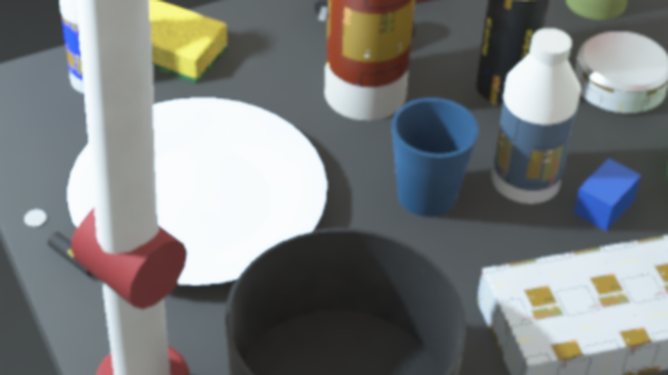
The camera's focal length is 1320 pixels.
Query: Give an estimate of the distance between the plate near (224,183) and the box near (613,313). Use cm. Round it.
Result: 35 centimeters
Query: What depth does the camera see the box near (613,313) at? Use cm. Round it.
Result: 103 centimeters
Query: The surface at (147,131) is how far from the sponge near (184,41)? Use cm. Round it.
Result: 47 centimeters
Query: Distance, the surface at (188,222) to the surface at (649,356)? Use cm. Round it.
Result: 39 centimeters
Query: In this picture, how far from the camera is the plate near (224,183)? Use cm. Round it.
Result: 116 centimeters
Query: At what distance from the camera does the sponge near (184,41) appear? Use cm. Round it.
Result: 125 centimeters
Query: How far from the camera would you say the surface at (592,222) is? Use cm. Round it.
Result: 115 centimeters
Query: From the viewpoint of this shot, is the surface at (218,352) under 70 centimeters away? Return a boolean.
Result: False
